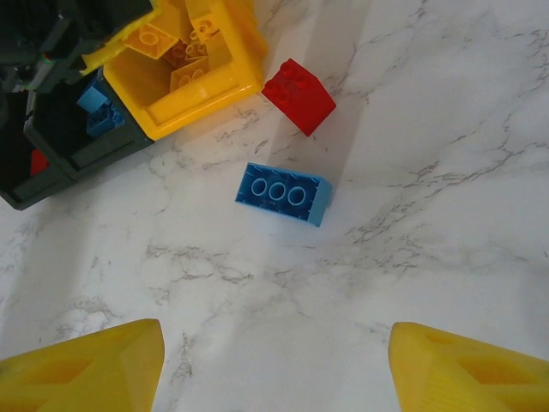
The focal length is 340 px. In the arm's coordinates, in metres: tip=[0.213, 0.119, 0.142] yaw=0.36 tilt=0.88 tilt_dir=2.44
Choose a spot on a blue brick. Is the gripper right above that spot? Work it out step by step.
Blue brick: at (283, 194)
Where the gripper would land: (389, 327)
Offset right in the picture: about -0.056 m
Offset up in the picture: about 0.086 m
Picture right, in the arm's axes = (cos(yaw), sin(yaw)) = (cos(0.36), sin(0.36)) = (0.936, 0.352)
Picture up, in the arm's axes = (-sin(yaw), cos(yaw)) = (-0.352, 0.936)
Move = offset right * picture right + offset up * picture up = -0.056 * (0.936, 0.352) + 0.086 * (-0.352, 0.936) = (-0.083, 0.061) m
New position = tip + move = (0.213, 0.119) + (-0.083, 0.061) = (0.130, 0.180) m
Distance to move = sqrt((-0.083)^2 + 0.061^2) = 0.103 m
Lined up (within 0.02 m)? 0.103 >= 0.02, so no
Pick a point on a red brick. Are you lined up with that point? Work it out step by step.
Red brick: at (298, 94)
Where the gripper would land: (389, 327)
Offset right in the picture: about -0.035 m
Offset up in the picture: about 0.147 m
Picture right, in the arm's axes = (cos(yaw), sin(yaw)) = (cos(0.36), sin(0.36)) = (0.936, 0.352)
Picture up, in the arm's axes = (-sin(yaw), cos(yaw)) = (-0.352, 0.936)
Move = offset right * picture right + offset up * picture up = -0.035 * (0.936, 0.352) + 0.147 * (-0.352, 0.936) = (-0.085, 0.125) m
New position = tip + move = (0.213, 0.119) + (-0.085, 0.125) = (0.128, 0.244) m
Distance to move = sqrt((-0.085)^2 + 0.125^2) = 0.151 m
Lined up (within 0.02 m)? 0.151 >= 0.02, so no
